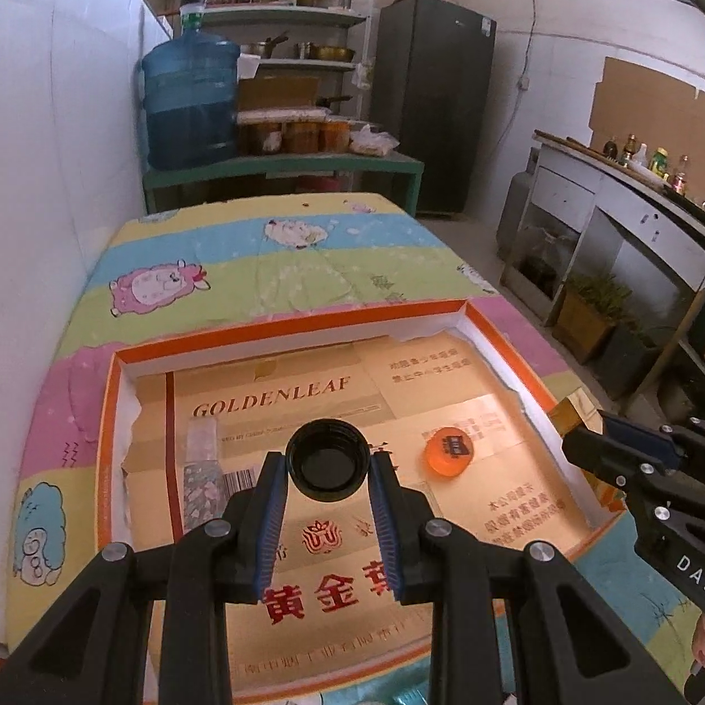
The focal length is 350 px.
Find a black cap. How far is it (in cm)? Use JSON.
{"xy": [328, 458], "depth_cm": 12.6}
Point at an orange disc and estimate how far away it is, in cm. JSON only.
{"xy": [449, 449], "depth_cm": 20.2}
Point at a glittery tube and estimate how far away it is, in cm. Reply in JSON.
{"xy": [201, 475], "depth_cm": 17.0}
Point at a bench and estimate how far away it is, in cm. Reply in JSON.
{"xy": [282, 165], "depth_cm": 80.9}
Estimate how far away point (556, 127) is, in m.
1.239
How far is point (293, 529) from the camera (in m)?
0.175
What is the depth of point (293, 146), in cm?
84.6
